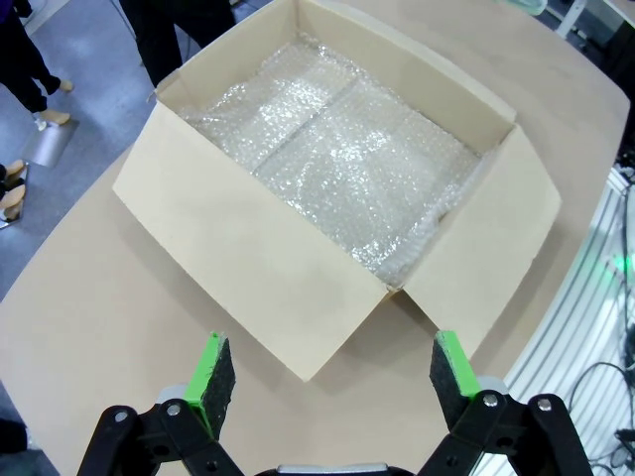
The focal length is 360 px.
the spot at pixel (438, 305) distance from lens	31.9 centimetres
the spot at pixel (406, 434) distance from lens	36.7 centimetres
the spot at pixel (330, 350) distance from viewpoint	32.7 centimetres
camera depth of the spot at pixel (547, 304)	41.0 centimetres
